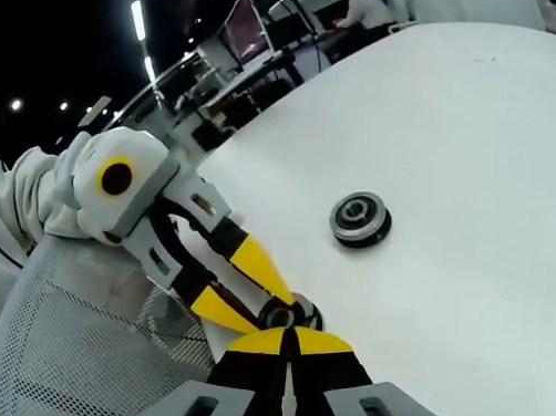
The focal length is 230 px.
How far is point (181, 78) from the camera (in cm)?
293.2
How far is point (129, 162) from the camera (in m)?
0.122
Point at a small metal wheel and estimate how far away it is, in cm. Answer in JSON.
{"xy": [361, 220], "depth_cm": 15.3}
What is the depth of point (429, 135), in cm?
20.1
